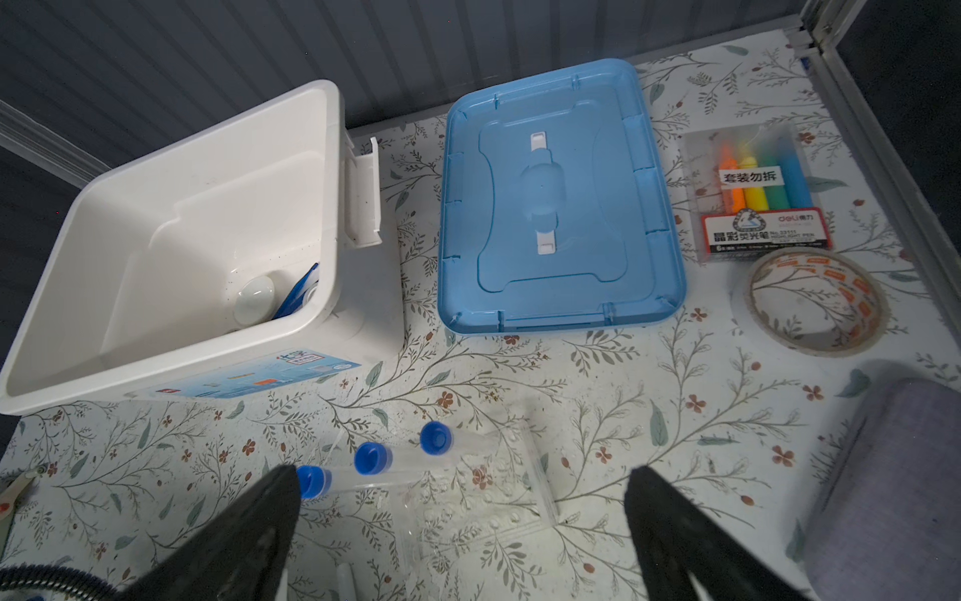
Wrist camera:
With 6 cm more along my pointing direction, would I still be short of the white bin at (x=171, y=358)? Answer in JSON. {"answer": true}
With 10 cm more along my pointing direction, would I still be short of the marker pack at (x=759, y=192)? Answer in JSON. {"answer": true}
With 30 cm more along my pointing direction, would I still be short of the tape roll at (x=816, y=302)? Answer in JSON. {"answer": false}
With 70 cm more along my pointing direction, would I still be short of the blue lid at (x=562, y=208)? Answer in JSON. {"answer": false}
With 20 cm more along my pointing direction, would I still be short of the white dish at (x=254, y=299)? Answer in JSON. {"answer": true}
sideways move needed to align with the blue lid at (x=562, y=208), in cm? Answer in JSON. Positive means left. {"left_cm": -11.8}
